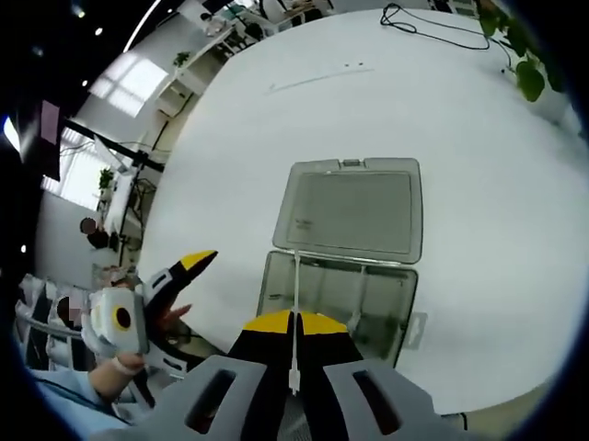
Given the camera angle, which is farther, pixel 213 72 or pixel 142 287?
pixel 213 72

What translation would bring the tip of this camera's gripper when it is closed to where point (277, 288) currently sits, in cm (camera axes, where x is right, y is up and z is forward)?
(-2.6, -1.8, 10.9)

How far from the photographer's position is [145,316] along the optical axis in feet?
0.54

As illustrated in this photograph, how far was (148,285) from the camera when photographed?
191 mm

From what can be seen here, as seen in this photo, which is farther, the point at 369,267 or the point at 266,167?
the point at 266,167

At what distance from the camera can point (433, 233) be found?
178 millimetres

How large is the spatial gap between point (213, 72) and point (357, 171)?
389.8 centimetres

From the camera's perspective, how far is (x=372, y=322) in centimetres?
18.5

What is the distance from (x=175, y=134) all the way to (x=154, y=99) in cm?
163.1

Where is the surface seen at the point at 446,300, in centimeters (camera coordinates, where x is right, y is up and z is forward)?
(16.4, -8.3, 15.1)

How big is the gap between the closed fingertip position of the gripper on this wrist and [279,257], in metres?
0.10

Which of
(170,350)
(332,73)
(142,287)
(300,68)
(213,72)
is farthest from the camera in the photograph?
(213,72)

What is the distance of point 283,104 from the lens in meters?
0.36

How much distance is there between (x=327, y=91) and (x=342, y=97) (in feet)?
0.15

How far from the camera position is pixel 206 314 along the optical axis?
12.09 inches

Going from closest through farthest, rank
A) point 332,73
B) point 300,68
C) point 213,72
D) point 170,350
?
point 170,350, point 332,73, point 300,68, point 213,72

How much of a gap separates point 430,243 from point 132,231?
9.554 ft

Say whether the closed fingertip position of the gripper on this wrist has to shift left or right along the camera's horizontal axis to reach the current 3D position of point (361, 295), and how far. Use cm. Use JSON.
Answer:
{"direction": "right", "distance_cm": 7.0}

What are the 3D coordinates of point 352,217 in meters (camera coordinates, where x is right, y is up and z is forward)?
(0.063, 0.008, 0.205)

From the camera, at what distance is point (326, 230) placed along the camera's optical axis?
0.21 metres

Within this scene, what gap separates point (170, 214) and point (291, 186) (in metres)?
0.41

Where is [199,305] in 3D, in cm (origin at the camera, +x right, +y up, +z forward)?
(-18.6, -15.8, 32.2)

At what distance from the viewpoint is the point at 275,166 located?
314 mm

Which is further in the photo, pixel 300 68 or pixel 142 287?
pixel 300 68

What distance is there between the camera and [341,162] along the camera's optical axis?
22.4cm

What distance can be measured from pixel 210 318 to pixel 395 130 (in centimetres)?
43.4

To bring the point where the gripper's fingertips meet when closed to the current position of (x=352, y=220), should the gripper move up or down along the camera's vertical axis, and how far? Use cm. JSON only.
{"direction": "up", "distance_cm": 6.6}
